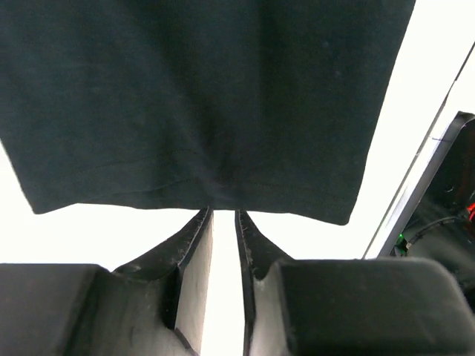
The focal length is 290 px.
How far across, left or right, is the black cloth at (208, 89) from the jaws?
left 1.1 cm
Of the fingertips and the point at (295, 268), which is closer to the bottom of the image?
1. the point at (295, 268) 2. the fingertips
1
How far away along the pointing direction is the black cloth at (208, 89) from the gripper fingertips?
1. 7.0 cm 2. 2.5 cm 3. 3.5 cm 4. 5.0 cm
1
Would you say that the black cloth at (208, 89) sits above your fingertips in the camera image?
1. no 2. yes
2
